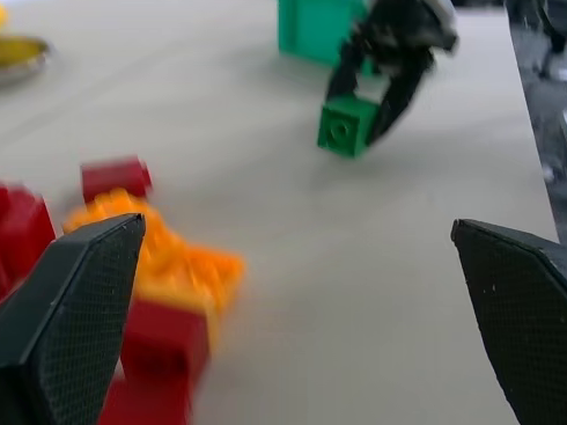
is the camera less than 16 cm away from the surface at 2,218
No

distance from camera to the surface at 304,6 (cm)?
It's roughly 49.9 cm from the lens.

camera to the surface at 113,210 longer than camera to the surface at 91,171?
No

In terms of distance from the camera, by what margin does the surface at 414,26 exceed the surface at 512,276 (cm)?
Something like 23.3 cm.

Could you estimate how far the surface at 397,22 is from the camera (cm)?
The depth is 31.5 cm.

